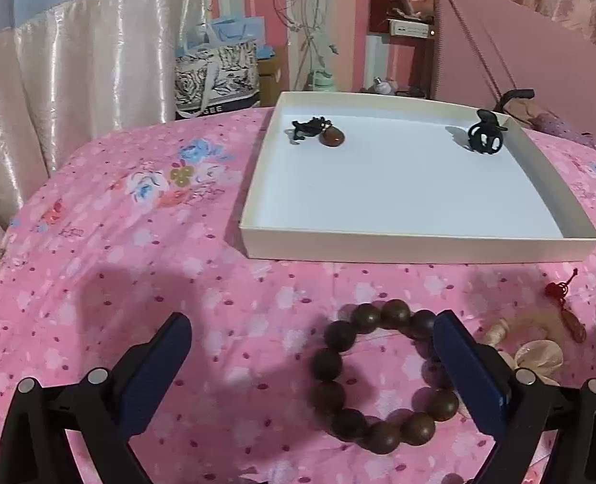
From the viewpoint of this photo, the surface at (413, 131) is 13.4 inches away.
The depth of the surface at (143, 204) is 9.8 inches.
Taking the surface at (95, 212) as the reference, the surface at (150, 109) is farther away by 9.8 inches.
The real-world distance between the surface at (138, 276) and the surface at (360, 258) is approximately 6.6 inches.
